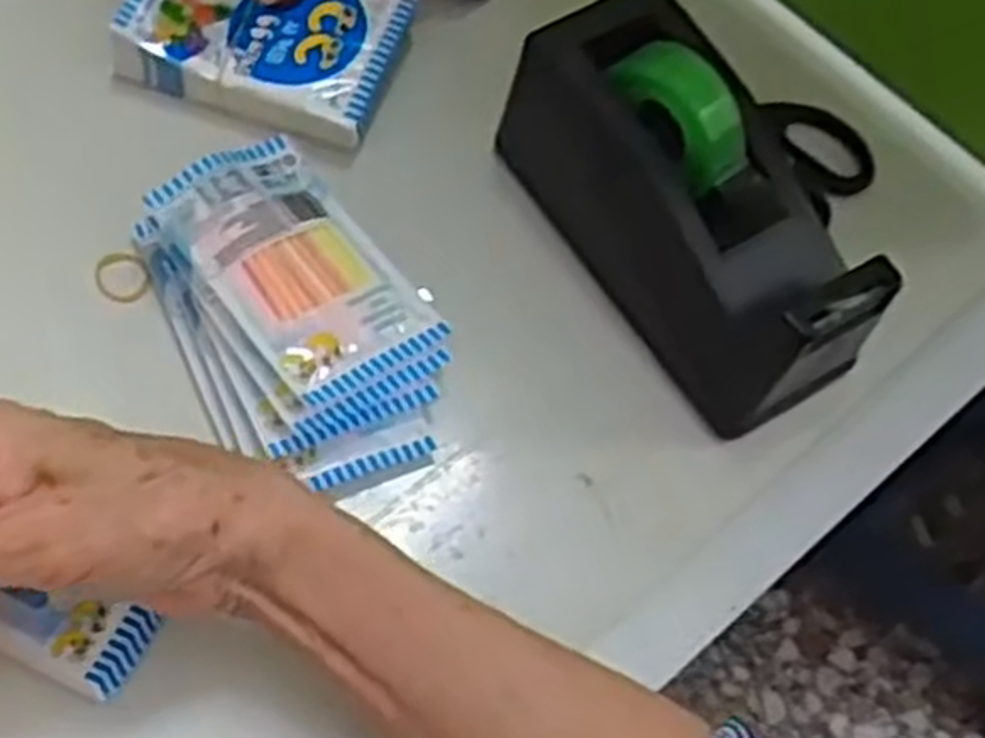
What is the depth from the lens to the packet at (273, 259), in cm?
43.1
